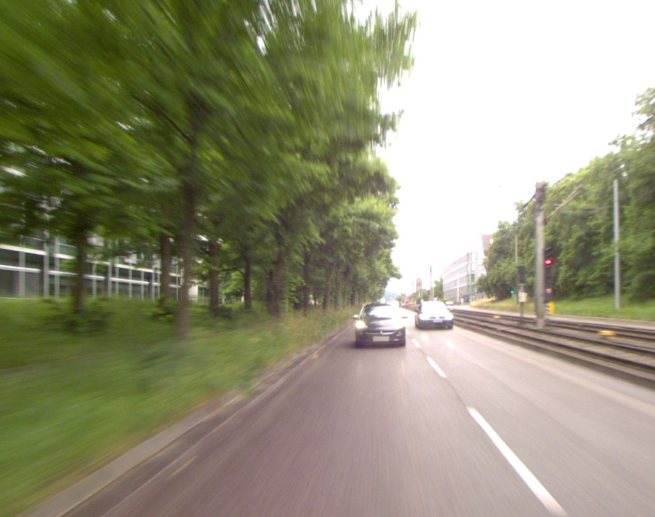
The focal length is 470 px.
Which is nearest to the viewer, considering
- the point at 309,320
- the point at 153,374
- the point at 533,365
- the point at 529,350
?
the point at 153,374

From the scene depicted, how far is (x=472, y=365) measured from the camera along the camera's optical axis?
11.0 metres

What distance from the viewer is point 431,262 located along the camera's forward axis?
7601cm

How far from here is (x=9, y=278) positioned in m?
35.9

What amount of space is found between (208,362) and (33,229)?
493 inches

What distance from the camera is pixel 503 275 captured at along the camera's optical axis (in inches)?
2763

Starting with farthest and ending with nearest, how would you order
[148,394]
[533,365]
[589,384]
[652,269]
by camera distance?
[652,269] > [533,365] > [589,384] > [148,394]

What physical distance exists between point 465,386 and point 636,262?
32.6m

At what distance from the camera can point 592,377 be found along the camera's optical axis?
342 inches

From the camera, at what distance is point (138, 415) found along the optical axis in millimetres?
5598

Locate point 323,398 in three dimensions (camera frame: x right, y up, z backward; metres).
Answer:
(-0.03, -2.45, -8.07)

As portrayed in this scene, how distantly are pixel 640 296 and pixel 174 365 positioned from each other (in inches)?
1516

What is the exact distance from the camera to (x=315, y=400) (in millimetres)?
7883

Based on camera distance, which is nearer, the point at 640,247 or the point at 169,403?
the point at 169,403

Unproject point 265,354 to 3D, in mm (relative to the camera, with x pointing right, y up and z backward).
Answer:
(-1386, -2280, -11133)

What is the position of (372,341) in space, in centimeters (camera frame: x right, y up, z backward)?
(152, -266, -1463)

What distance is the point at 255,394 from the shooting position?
296 inches

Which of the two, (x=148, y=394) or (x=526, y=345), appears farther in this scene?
(x=526, y=345)

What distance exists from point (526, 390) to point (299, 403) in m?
3.92

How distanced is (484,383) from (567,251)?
45925mm

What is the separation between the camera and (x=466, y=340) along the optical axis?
1787cm

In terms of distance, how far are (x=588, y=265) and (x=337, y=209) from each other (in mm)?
35050

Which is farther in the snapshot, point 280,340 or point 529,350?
point 529,350
